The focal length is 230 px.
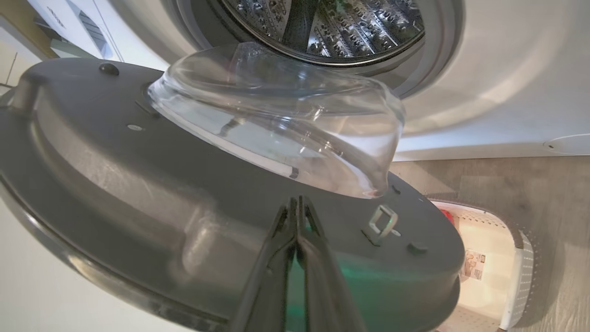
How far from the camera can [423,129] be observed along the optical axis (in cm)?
43.9

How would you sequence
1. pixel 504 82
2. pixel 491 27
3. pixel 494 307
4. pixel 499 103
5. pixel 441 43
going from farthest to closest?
pixel 494 307 > pixel 499 103 > pixel 504 82 > pixel 441 43 > pixel 491 27

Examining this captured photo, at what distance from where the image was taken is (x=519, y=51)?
214mm

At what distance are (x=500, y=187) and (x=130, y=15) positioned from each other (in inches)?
28.73

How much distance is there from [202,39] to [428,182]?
63.1cm

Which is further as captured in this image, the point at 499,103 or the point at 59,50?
the point at 59,50

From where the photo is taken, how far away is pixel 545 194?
40.9 cm

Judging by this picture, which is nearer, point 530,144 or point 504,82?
point 504,82

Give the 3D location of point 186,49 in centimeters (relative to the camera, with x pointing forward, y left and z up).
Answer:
(34.3, 16.6, 18.2)

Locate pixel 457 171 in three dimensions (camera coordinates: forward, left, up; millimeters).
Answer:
(562, -414, -12)

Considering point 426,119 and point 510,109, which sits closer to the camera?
point 510,109

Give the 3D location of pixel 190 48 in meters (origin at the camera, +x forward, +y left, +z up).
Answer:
(0.339, 0.159, 0.182)

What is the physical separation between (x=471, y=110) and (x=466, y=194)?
288 millimetres

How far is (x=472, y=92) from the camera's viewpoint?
30.5cm

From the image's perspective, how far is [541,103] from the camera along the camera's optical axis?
0.878 ft

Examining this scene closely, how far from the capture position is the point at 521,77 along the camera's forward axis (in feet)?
0.80

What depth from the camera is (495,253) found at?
17.46 inches

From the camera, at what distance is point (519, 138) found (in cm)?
37.7

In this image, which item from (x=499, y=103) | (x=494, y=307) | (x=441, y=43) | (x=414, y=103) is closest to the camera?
(x=441, y=43)

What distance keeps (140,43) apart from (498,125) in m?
0.57

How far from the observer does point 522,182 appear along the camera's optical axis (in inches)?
17.50

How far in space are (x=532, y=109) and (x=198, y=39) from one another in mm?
476

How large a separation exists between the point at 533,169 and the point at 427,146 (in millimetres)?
198
